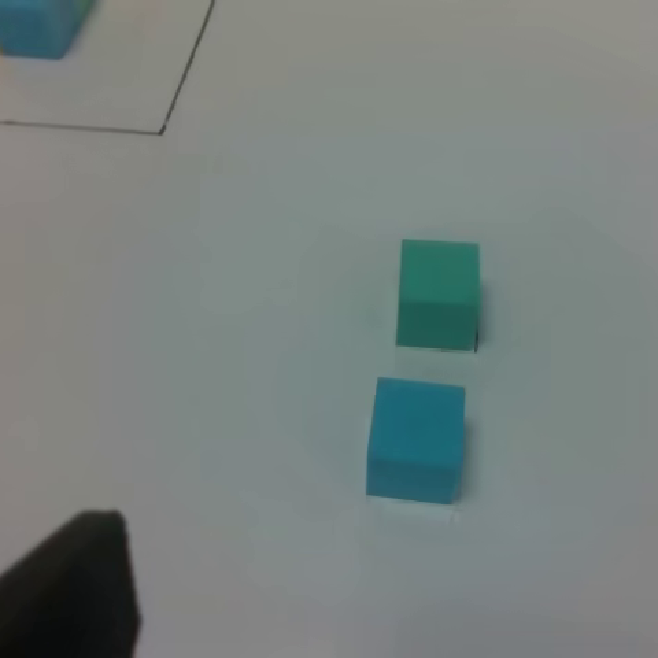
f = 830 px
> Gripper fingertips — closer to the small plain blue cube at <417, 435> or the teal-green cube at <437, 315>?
small plain blue cube
